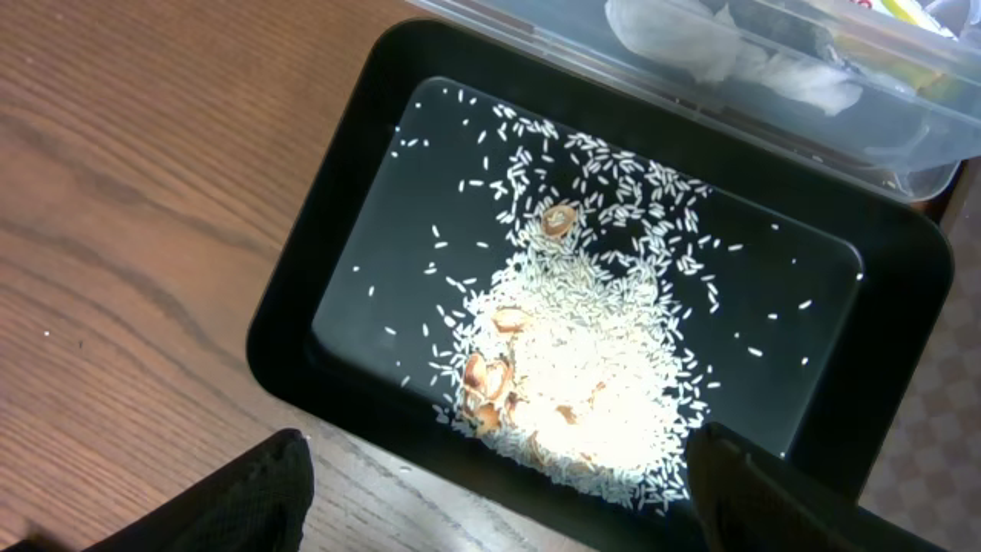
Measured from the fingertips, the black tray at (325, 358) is 19 cm away.
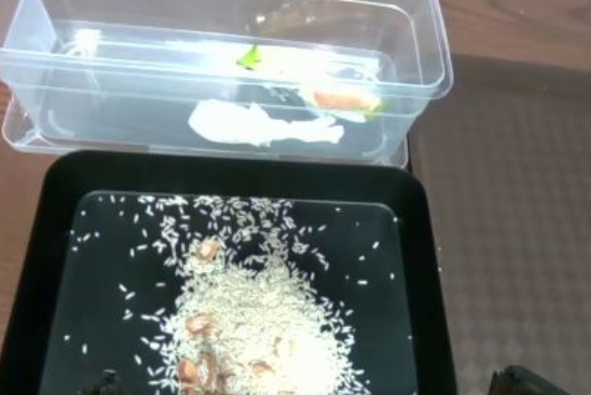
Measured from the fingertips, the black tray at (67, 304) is 28 cm away.
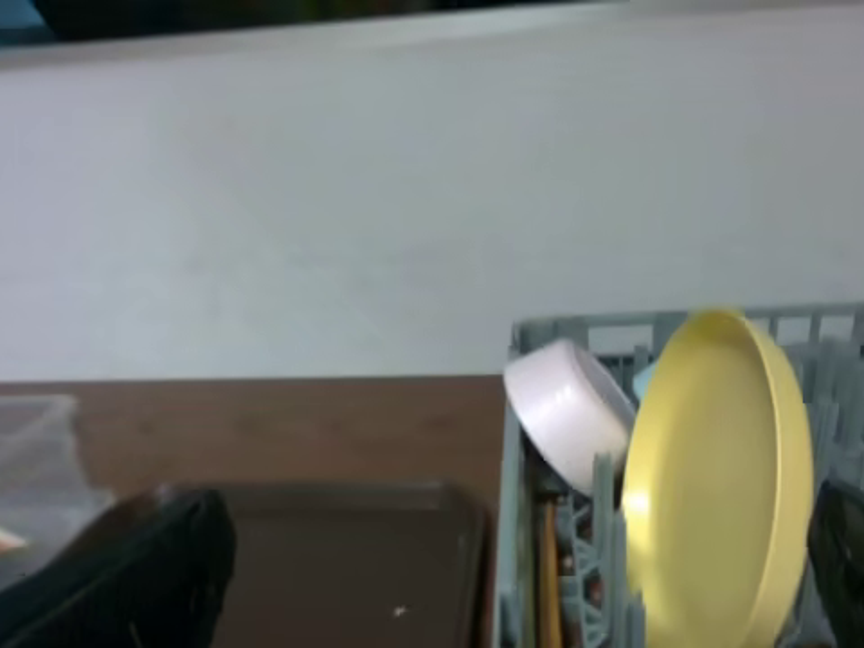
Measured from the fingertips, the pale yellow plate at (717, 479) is 25 cm away.
